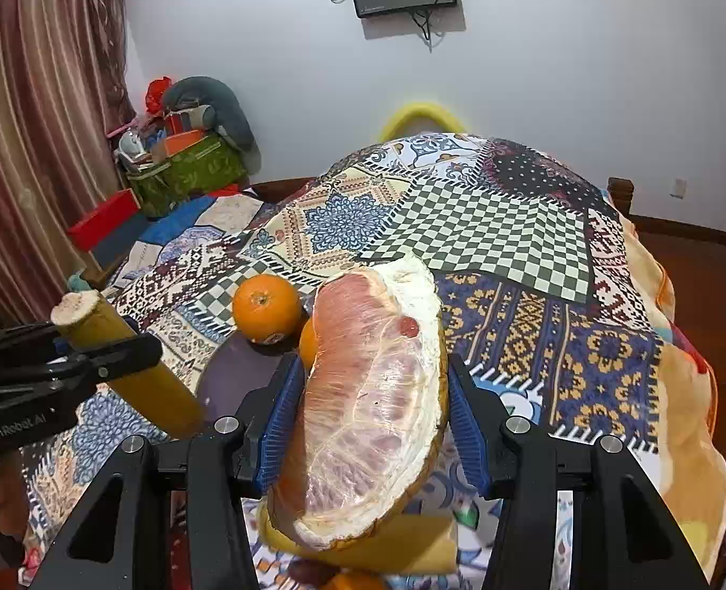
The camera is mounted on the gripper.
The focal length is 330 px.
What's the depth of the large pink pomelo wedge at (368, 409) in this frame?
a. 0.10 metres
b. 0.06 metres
a
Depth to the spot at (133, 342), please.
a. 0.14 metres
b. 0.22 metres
a
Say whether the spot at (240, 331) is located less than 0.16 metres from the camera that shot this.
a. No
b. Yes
a
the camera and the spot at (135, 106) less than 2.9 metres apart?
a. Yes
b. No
a
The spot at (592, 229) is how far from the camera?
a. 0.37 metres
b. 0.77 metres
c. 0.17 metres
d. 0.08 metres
a
